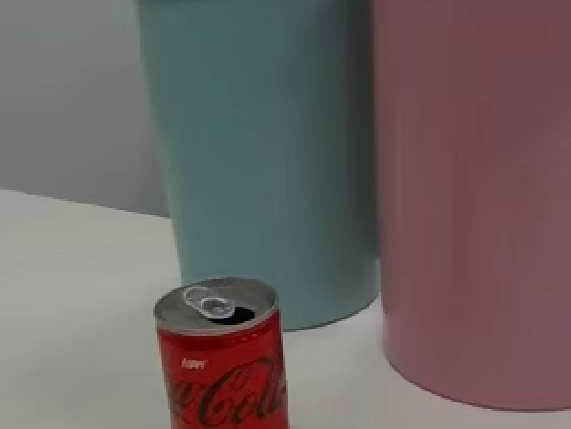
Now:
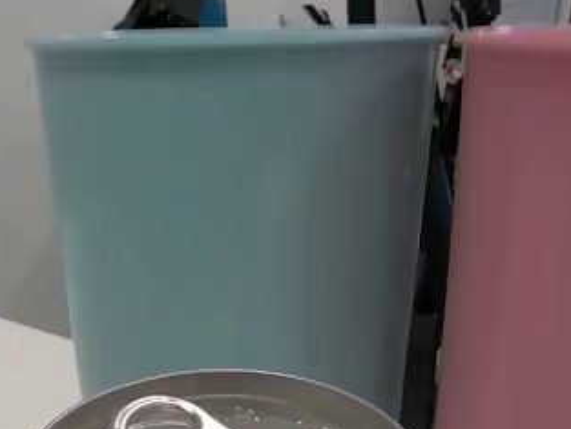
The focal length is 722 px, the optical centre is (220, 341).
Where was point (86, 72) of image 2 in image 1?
[166, 6]
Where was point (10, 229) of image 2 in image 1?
[106, 171]
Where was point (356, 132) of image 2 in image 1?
[319, 28]
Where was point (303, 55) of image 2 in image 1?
out of view
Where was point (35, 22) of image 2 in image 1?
out of view
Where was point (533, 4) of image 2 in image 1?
out of view
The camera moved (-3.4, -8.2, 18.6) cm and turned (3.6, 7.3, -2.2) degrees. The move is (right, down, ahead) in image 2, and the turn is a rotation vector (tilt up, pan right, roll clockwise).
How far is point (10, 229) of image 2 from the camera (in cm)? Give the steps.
Match in image 1: (106, 171)
Lens distortion: small
With the camera's turn undone = (106, 171) rotated by (-3.6, -7.3, 2.2) degrees = (17, 208)
Shift in y = 208 - 229 = -21 px
Pixels from centre = 208 - 341 = -133 px
Depth = (focal length * move down - pixels from centre * move ahead) / shift = (722 * (-8.2) - (-133) * 18.6) / (-21) = (-5920.4 - (-2473.8)) / (-21) = -3446.6 / (-21) = 164.1 cm
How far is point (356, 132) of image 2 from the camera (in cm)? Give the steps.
Match in image 1: (319, 28)
Lens distortion: small
With the camera's turn undone = (319, 28) rotated by (-3.6, -7.3, 2.2) degrees = (236, 86)
Shift in x = 236 - 356 = -120 px
Pixels from centre = 236 - 220 = 16 px
Depth = (focal length * move right - pixels from centre * move ahead) / shift = (722 * (-3.4) - 16 * 18.6) / (-120) = (-2454.8 - 297.6) / (-120) = -2752.4 / (-120) = 22.9 cm
